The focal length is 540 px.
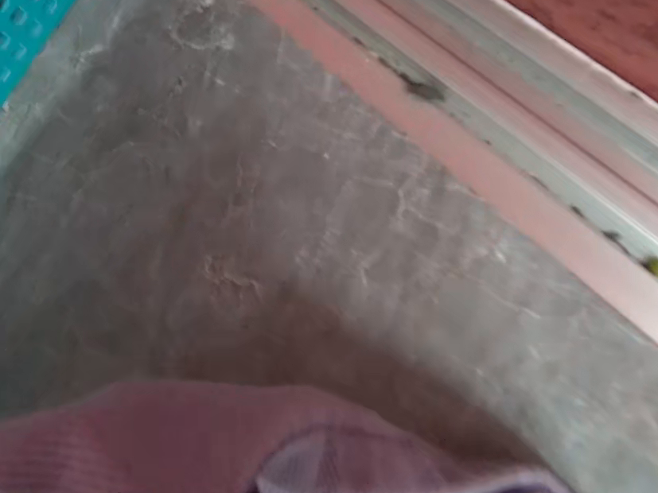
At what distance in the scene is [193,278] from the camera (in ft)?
0.634

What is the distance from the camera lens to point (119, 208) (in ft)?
0.644

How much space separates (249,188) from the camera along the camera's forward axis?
194mm

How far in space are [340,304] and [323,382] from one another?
2.5 centimetres

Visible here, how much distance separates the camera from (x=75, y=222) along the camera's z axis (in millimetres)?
197

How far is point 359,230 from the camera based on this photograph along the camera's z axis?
0.192 meters

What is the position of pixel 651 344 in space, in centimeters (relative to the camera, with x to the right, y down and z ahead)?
(8.9, 2.5, 18.6)

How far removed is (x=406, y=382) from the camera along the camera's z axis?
0.188m

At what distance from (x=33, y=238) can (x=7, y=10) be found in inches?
3.29

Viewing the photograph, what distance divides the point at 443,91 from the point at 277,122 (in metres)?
0.065

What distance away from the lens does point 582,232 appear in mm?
205

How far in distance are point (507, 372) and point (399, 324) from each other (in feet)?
0.109

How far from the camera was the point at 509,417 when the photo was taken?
0.186 m

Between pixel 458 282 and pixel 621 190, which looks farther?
pixel 621 190

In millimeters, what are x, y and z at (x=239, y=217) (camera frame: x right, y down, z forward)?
(-34, -10, 194)

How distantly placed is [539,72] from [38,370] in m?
0.227

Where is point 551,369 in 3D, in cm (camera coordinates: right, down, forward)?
(6.3, 3.3, 18.6)

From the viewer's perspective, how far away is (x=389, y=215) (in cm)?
19.1

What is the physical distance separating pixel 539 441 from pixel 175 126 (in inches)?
6.00

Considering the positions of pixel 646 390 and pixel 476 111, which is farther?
pixel 476 111
